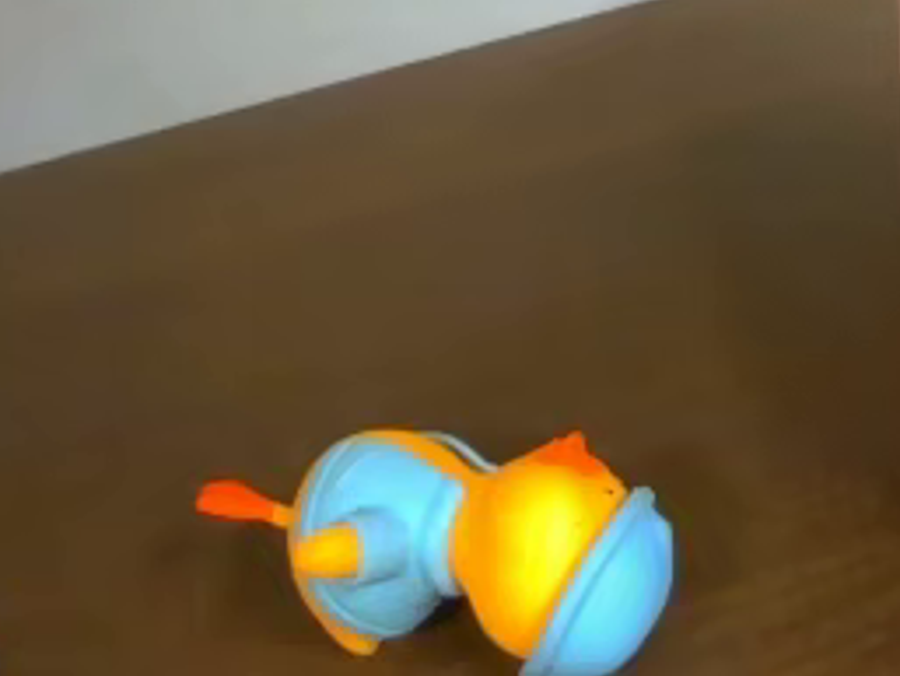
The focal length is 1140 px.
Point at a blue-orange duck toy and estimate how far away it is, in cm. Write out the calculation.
Position in the image: (421, 527)
Opposite edges: (292, 558), (670, 558)
Size in the image = 670 - 292 = 378 px
Real size ≈ 9.3 cm
Distance = focal length * real size / size in the image = 1140 * 9.3 / 378 = 28.0 cm
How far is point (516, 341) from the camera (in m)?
0.403
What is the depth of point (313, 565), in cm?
27.8
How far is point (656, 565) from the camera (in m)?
0.275
